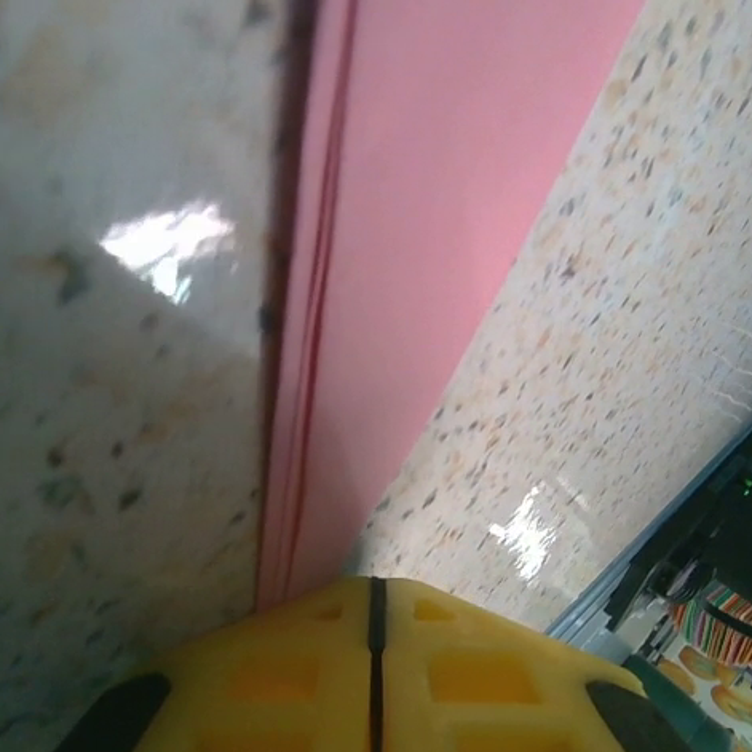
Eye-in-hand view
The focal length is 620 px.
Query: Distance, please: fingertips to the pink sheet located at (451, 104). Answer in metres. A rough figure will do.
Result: 0.07
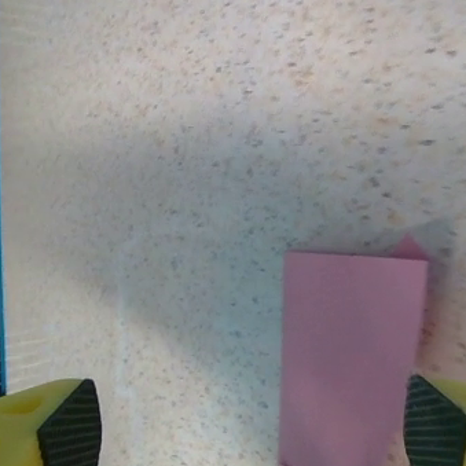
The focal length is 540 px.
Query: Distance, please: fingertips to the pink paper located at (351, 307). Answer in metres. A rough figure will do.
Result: 0.14
